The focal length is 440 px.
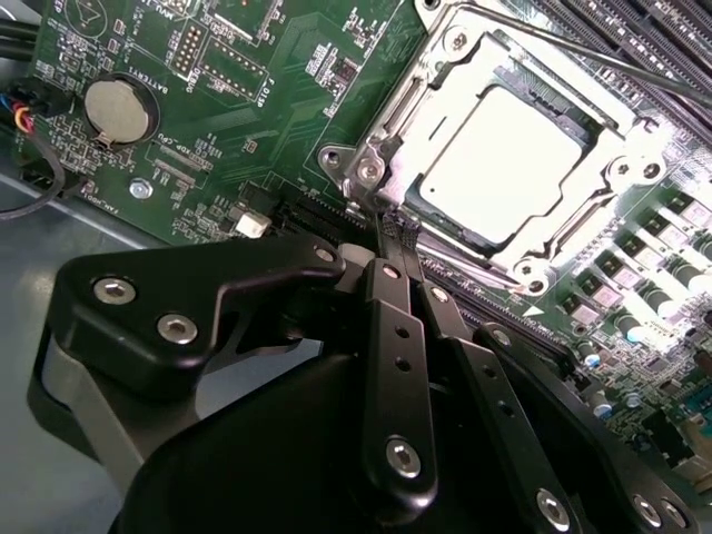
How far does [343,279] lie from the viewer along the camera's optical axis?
118 millimetres

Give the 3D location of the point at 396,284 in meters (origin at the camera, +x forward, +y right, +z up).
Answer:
(0.118, 0.011, -0.006)

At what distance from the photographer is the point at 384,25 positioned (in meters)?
0.130

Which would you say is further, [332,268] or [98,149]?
[98,149]

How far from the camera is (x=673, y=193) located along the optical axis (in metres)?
0.154

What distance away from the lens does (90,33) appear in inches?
5.23

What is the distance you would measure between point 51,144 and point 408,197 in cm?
12.5

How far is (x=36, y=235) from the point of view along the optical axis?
142mm

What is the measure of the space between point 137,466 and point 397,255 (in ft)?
0.304

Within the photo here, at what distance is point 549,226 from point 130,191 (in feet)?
0.491

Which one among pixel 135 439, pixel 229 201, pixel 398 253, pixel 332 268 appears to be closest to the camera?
pixel 135 439

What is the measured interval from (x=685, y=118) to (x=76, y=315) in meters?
0.172

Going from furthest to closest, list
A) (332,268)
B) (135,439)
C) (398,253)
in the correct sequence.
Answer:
(398,253)
(332,268)
(135,439)

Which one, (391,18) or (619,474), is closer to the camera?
(619,474)

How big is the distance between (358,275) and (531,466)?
0.066 metres

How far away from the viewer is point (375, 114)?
14.3 cm

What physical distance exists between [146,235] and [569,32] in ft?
0.520

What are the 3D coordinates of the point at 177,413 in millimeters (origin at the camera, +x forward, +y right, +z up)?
(71, -29, -24)

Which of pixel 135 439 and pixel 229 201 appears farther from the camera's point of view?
pixel 229 201

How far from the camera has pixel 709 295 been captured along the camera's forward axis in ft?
0.571

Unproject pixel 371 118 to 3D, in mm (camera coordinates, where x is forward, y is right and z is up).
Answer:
(144, 5, 47)

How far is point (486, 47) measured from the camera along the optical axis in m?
0.126

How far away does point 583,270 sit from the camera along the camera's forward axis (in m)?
0.170
